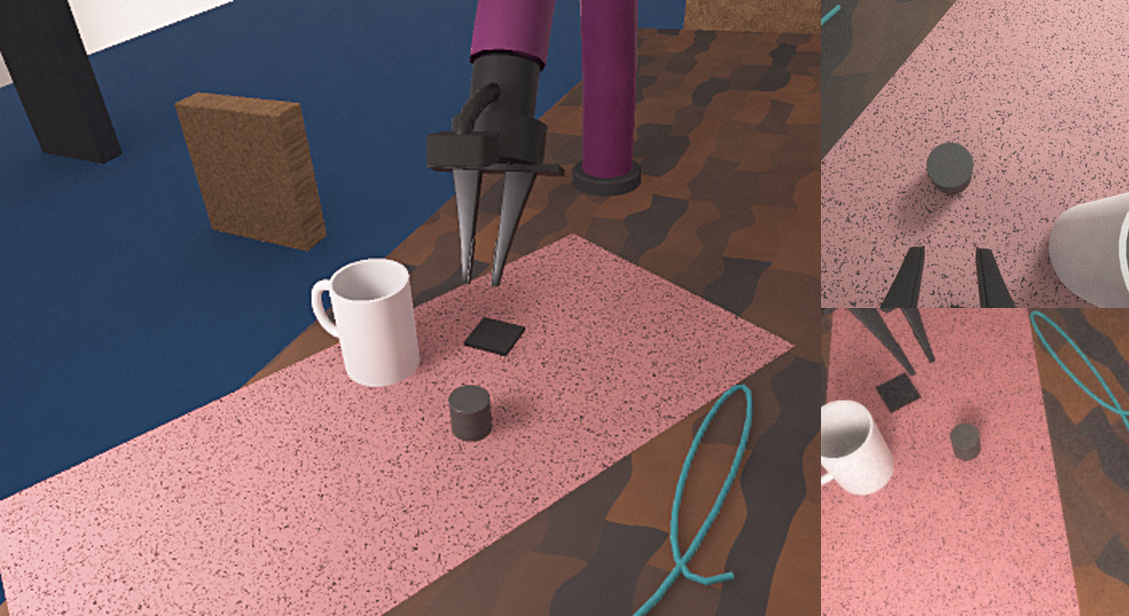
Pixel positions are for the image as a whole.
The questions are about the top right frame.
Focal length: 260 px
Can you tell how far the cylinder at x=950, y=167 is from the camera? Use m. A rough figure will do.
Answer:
0.19 m
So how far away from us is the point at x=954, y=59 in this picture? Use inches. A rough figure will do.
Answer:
10 in
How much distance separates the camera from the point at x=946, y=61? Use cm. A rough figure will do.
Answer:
26 cm
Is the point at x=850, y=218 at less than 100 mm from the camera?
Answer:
no
